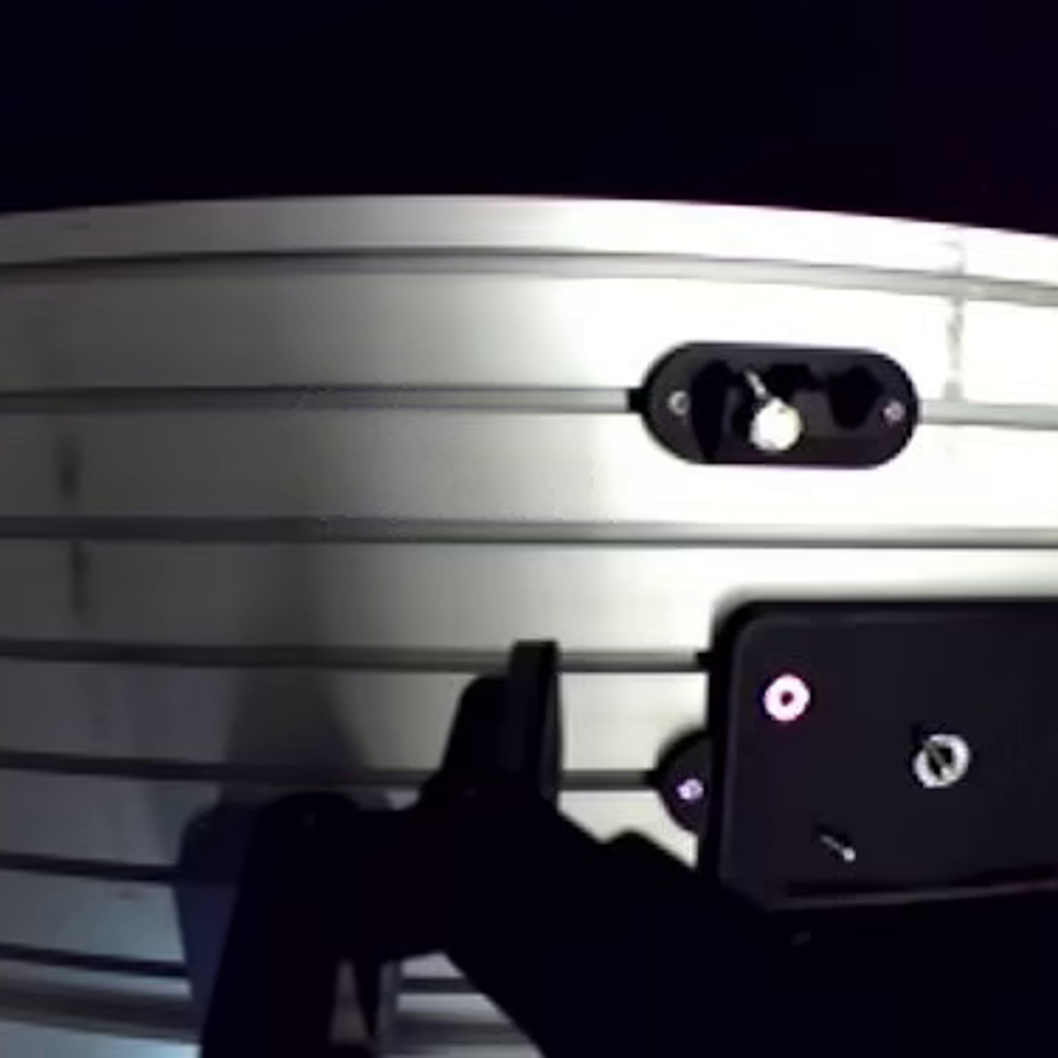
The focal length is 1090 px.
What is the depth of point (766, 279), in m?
0.40
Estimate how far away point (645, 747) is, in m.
0.43
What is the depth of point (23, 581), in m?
0.39
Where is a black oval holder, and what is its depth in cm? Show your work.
Pixel: (702, 403)
Endpoints: (628, 400), (918, 410)
Size in the image = √((918 - 628)² + (410 - 400)²) = 290 px
True size ≈ 11.0 cm
Depth = focal length × true size / size in the image = 1090 × 11.0 / 290 = 41.3 cm
